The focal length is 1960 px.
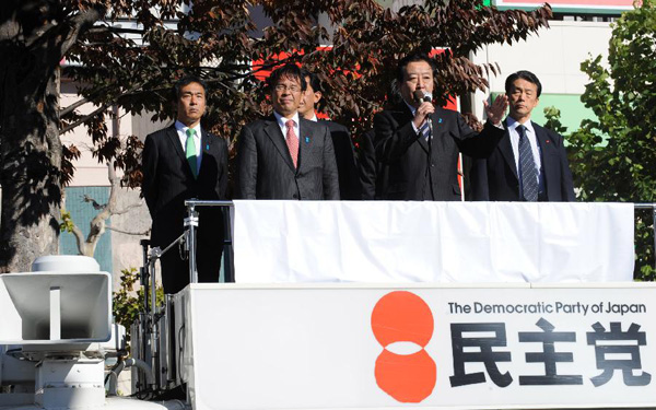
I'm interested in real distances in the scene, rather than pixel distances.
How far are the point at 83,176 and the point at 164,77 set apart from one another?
25.8 meters

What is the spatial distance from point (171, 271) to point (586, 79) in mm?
33278

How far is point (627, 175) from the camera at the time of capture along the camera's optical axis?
30306mm

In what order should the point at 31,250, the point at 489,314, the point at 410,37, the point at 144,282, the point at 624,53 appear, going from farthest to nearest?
the point at 624,53 > the point at 410,37 > the point at 31,250 > the point at 144,282 > the point at 489,314

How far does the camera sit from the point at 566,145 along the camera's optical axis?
34209 mm

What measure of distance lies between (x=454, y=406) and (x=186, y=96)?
3.53 m

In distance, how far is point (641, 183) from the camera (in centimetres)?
2962

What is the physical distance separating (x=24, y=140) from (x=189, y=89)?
15.9 feet

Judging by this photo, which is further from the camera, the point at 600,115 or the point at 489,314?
the point at 600,115

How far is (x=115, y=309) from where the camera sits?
3798cm

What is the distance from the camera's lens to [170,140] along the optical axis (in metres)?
14.8

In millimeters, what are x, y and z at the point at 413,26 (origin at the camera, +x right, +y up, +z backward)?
(1005, 2088, -22985)

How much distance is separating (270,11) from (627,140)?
893cm

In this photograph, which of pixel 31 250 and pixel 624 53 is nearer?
pixel 31 250

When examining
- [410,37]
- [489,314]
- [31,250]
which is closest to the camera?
[489,314]

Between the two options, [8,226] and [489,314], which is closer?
[489,314]

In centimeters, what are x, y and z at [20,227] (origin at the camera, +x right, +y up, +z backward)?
(-297, -22, -1891)

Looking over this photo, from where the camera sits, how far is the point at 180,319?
512 inches

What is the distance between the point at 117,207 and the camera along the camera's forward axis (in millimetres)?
48825

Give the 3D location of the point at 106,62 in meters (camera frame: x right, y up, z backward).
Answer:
(-2.89, 1.85, -25.59)

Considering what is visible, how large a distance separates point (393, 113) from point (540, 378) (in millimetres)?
2788

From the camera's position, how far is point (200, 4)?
78.3 feet

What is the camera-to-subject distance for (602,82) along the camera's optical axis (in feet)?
103
